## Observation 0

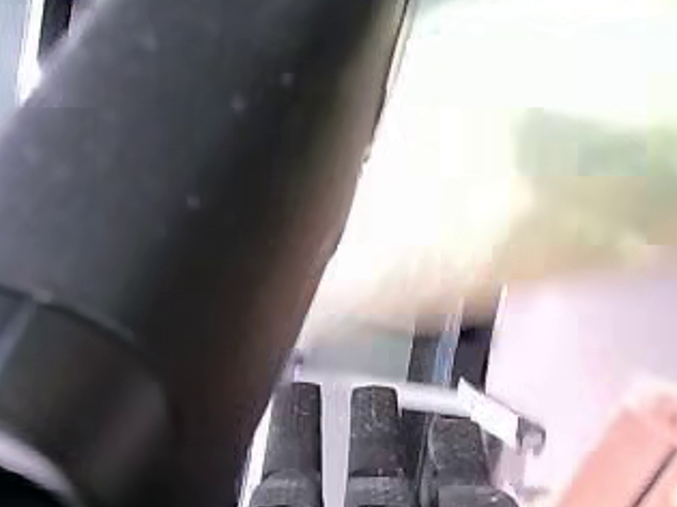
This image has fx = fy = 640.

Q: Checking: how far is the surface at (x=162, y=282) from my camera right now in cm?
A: 5.7
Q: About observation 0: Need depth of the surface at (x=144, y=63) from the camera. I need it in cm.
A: 6.6
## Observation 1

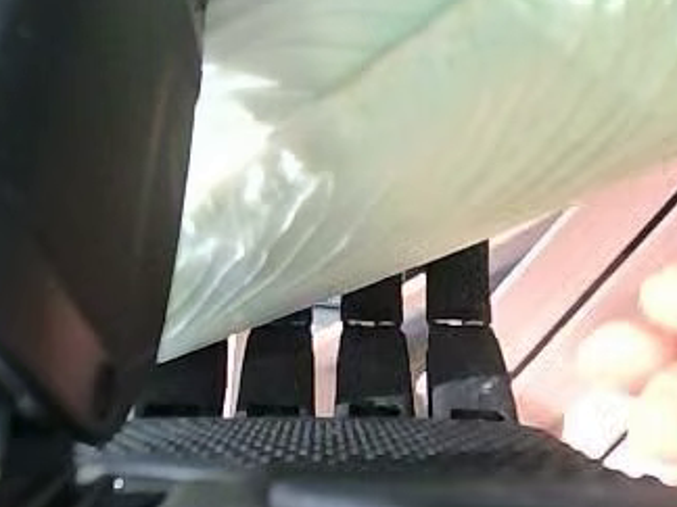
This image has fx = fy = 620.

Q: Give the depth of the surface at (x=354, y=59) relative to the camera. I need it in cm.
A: 10.3
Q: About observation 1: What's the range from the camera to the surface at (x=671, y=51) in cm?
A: 11.1
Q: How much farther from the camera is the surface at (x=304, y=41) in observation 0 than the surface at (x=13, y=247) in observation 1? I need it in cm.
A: 2.6
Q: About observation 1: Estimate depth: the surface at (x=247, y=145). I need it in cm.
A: 10.4
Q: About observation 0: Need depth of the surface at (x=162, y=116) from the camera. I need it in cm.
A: 6.3
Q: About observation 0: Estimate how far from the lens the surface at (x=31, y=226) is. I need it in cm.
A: 5.6
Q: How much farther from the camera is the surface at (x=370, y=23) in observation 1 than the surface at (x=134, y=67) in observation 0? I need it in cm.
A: 3.9
